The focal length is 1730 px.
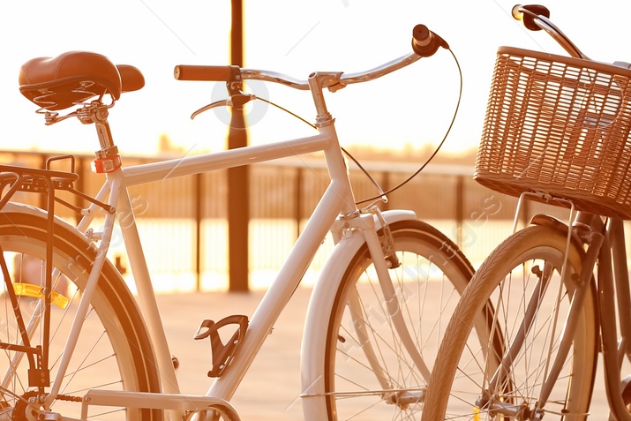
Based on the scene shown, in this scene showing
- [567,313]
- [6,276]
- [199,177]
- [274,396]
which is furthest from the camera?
[199,177]

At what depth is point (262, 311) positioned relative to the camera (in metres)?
3.69

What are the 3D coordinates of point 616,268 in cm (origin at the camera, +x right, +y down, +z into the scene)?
(70, 14, 401)

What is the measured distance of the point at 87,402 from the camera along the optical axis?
3.36m

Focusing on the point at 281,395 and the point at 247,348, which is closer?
the point at 247,348

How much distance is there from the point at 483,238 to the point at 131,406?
18494 millimetres

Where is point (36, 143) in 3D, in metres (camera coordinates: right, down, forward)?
(-2.31, -0.55, 14.53)

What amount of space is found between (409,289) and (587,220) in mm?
444

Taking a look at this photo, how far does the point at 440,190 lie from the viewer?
64.8 feet

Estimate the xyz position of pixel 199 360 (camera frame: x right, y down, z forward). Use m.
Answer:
(-0.62, 0.81, 9.30)

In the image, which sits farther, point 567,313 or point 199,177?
point 199,177

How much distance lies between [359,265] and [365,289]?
0.26 feet

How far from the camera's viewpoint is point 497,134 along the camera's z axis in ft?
12.3

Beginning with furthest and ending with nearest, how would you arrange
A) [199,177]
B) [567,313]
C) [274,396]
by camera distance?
1. [199,177]
2. [274,396]
3. [567,313]

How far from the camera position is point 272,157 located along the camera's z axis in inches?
144

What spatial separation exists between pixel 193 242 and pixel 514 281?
39.9 ft

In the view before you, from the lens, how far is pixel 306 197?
55.8ft

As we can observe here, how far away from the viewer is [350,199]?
12.8 feet

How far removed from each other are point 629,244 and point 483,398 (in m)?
19.3

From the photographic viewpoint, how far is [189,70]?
12.2 ft

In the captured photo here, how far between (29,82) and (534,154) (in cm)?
108

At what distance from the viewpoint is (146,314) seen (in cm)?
360

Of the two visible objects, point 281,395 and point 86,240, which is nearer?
point 86,240
